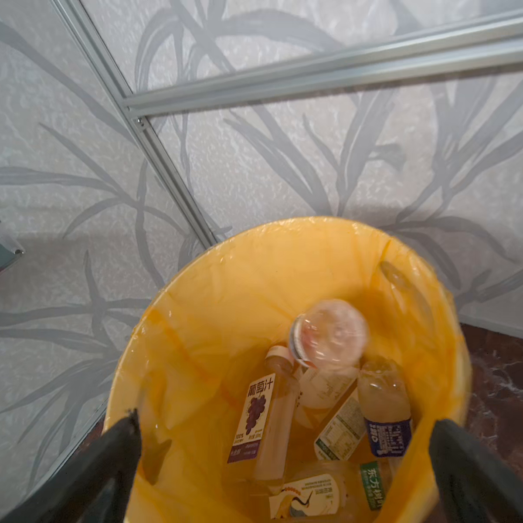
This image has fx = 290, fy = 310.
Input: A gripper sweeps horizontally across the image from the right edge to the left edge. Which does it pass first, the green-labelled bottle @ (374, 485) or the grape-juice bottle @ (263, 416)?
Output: the green-labelled bottle
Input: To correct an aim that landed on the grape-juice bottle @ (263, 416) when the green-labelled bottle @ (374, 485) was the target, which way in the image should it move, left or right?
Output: right
